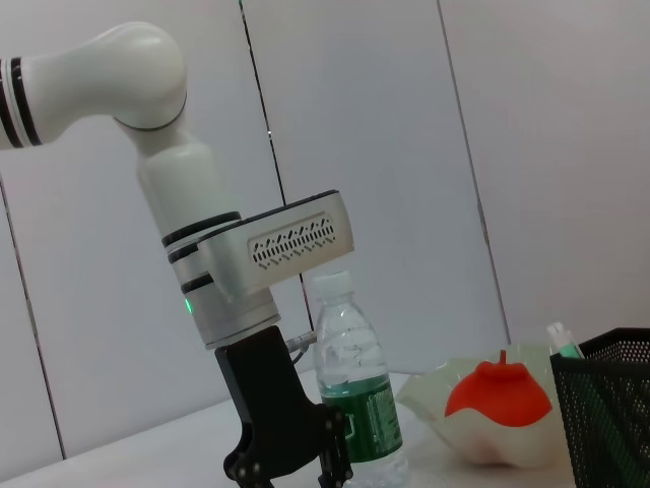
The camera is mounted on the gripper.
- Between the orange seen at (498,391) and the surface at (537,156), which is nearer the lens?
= orange seen at (498,391)
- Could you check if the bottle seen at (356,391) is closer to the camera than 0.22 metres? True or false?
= False
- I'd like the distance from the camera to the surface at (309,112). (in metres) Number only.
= 0.915
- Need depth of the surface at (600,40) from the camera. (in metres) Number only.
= 0.548
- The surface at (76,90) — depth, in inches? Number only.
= 15.4
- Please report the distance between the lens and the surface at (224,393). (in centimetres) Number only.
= 93.5
